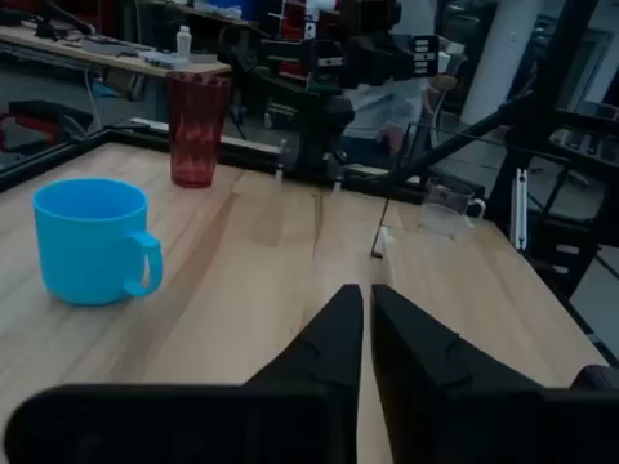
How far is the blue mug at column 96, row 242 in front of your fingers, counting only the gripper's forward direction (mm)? 215 millimeters ahead.
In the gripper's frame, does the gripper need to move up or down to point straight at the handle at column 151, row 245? To aim directly at the handle at column 151, row 245, the end effector must shift, in its own frame, down.
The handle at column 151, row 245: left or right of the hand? The handle at column 151, row 245? left.
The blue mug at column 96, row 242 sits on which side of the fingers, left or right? Left, that's it.
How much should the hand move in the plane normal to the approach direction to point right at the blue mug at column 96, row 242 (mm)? It's 202 millimeters left and 64 millimeters down in the gripper's frame.
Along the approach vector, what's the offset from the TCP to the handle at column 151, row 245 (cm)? 22.6 centimeters along the approach axis.
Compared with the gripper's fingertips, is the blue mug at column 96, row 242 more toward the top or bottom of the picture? The blue mug at column 96, row 242 is nearer the top of the picture than the gripper's fingertips.
